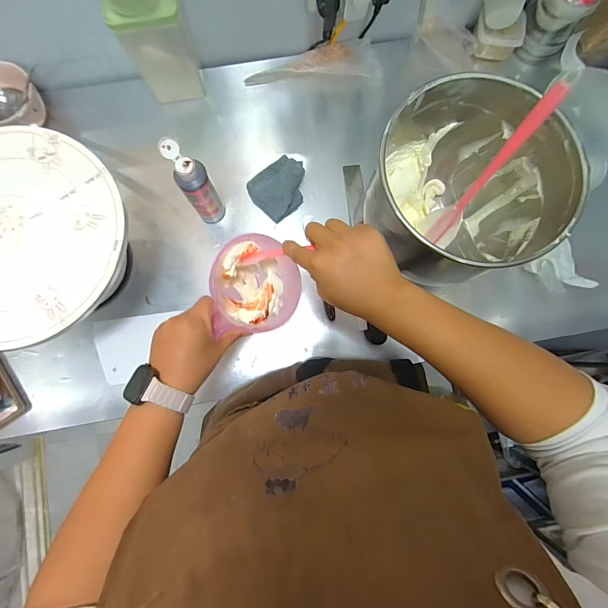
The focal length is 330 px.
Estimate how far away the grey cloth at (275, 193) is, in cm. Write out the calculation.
Edge pixels: (251, 200), (302, 162)
Actual size ≈ 11.0 cm
Apparent size = √((302 - 251)² + (200 - 162)²) = 64 px
Depth = focal length × actual size / apparent size = 330 × 11.0 / 64 = 56.7 cm
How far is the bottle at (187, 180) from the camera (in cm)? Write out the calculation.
Edge pixels: (171, 138), (215, 224)
Actual size ≈ 14.7 cm
Apparent size = √((215 - 171)² + (224 - 138)²) = 97 px
Depth = focal length × actual size / apparent size = 330 × 14.7 / 97 = 50.0 cm
